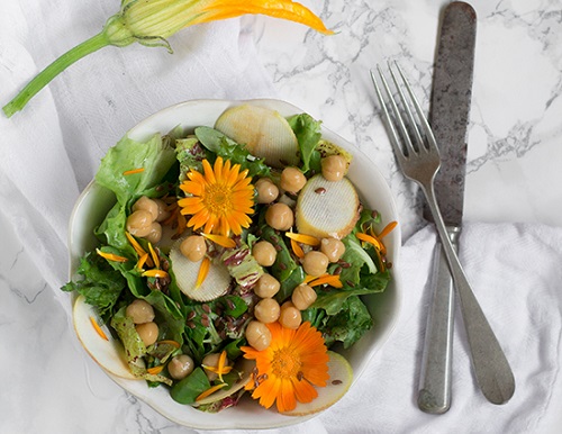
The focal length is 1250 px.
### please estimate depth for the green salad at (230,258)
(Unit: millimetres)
Approximately 628 millimeters.

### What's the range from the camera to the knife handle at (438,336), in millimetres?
Approximately 726 millimeters.

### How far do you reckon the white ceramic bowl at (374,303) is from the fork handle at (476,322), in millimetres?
Approximately 86 millimeters.

